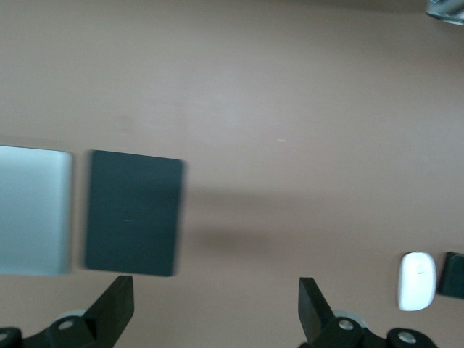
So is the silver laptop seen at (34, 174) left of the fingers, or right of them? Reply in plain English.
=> left
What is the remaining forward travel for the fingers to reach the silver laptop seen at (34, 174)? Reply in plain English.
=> That'd be 0.288 m.
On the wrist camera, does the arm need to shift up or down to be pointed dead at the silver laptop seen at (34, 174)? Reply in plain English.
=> Up, as the camera sees it.
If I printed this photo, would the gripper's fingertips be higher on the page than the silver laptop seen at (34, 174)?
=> No.
